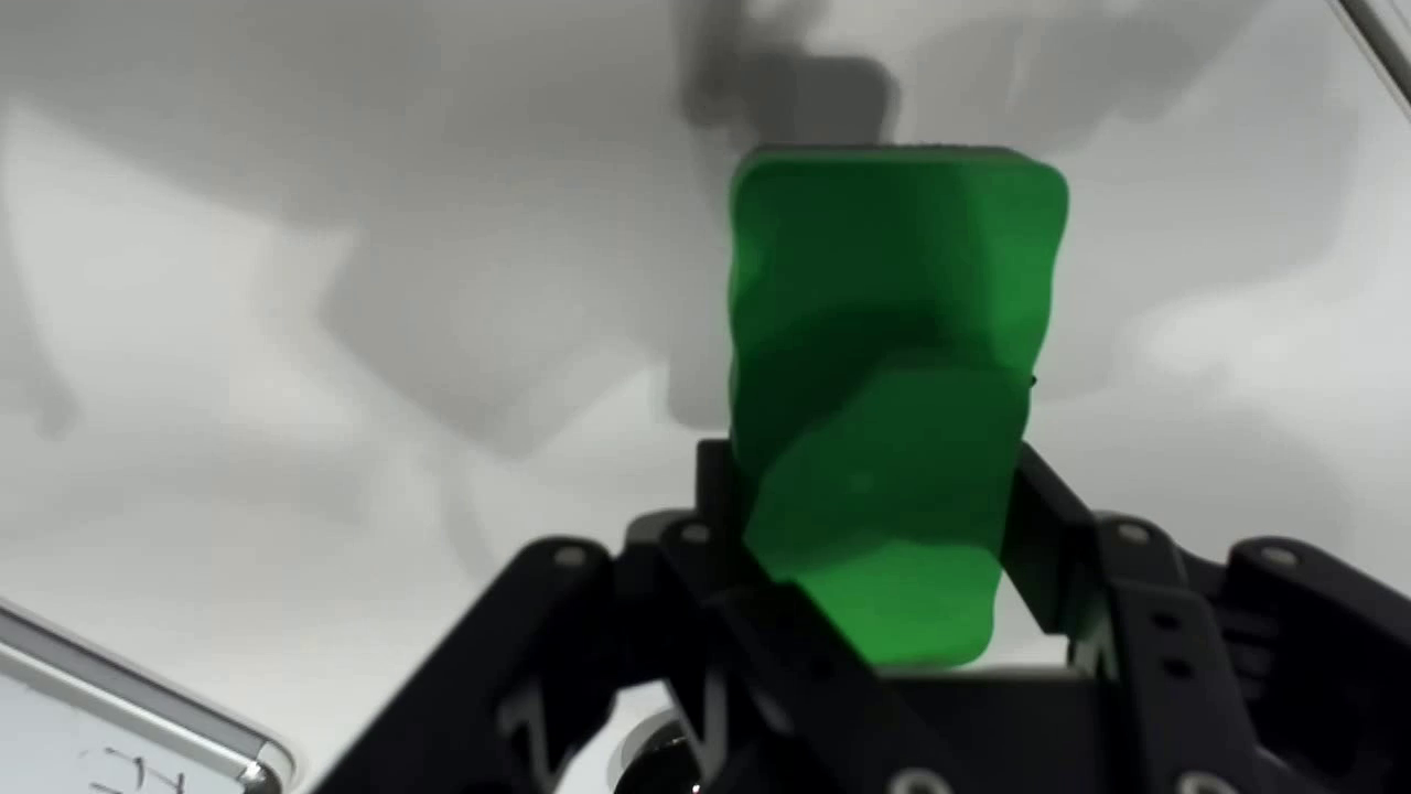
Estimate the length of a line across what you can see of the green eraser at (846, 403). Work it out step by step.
Actual size ≈ 5.2 cm
Opposite edges: (731, 401), (1028, 408)
Size in pixels = √((1028 − 731)² + (408 − 401)²) = 297 px
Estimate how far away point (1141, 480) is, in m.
0.266
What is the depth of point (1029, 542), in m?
0.144
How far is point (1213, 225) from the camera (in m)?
0.223
